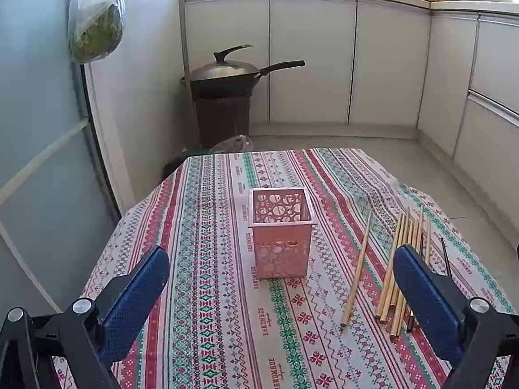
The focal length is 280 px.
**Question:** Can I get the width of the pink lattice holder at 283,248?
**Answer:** 68 millimetres.

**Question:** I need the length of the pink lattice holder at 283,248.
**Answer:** 120 millimetres.

